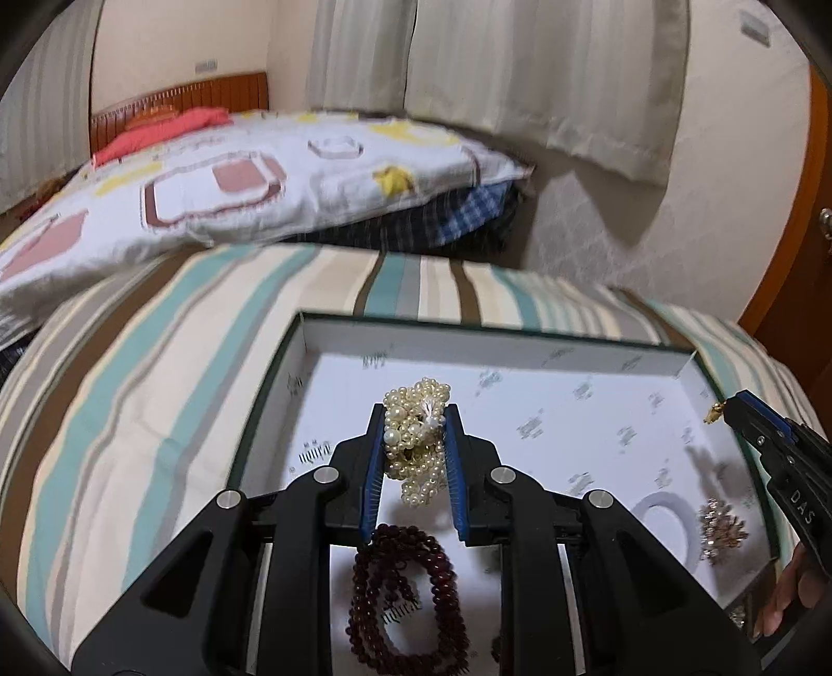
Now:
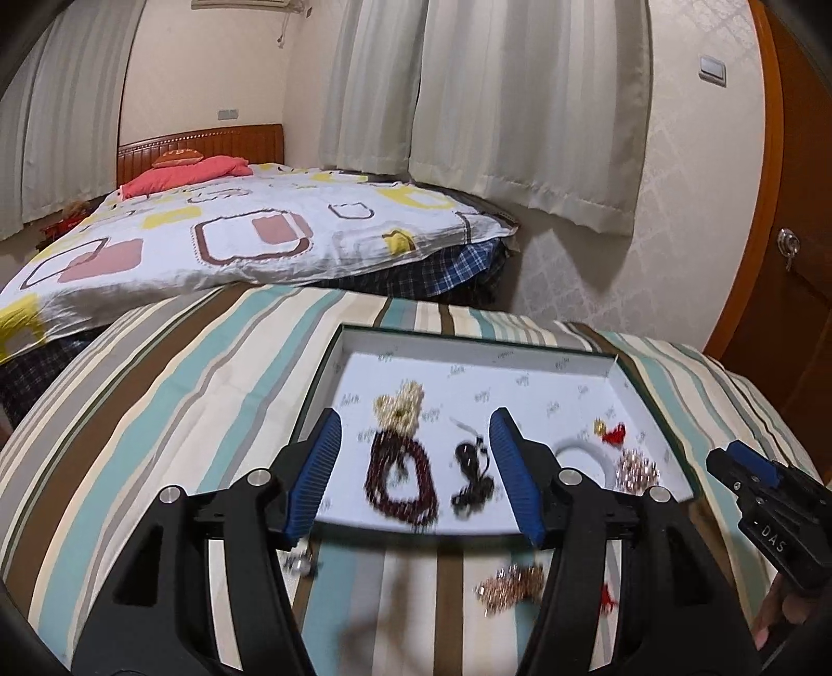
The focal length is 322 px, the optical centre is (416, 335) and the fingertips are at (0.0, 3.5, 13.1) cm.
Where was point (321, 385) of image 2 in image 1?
[267, 421]
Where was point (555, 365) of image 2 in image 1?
[622, 366]
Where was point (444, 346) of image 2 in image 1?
[467, 342]
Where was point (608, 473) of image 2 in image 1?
[693, 539]
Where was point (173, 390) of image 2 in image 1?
[85, 429]
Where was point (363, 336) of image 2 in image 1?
[336, 328]
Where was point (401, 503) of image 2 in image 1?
[409, 656]
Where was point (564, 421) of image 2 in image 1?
[641, 458]
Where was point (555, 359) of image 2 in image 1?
[623, 358]
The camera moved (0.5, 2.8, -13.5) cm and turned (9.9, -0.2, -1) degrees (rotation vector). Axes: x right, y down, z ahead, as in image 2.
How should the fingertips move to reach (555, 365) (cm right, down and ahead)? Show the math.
Same point in image 1: (622, 366)
Lens distortion: too large to triangulate
Estimated depth ~ 34.3 cm
Right of the camera ~ 15.9 cm
Down from the camera ~ 3.4 cm
From the fingertips = (right, down, depth) - fingertips = (15.9, 3.4, 34.3) - (0.0, 3.5, 13.1) = (15.9, -0.1, 21.2) cm
Would closing now pinch that exact spot? no
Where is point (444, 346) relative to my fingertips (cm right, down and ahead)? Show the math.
Same point in image 1: (467, 342)
Lens distortion: small
Corrected for the turn = (467, 342) rotated by (-9.9, 0.2, 1) degrees = (469, 399)
Shift in y = 399 - 346 = 53 px
Pixels from centre = 399 - 335 = 64 px
Depth = (focal length * move down - pixels from centre * move ahead) / shift = (322 * 2.8 - 64 * (-13.5)) / 53 = (901.6 - (-864)) / 53 = 1765.6 / 53 = 33.3 cm
Right of the camera = (x - centre x) * depth / focal length = (444 - 416) * 33.3 / 322 = 2.9 cm
Down from the camera = (y - centre y) * depth / focal length = (346 - 335) * 33.3 / 322 = 1.1 cm
From the fingertips = (right, down, depth) - fingertips = (2.9, 1.1, 33.3) - (0.0, 3.5, 13.1) = (2.9, -2.4, 20.2) cm
Would closing now pinch that exact spot? no
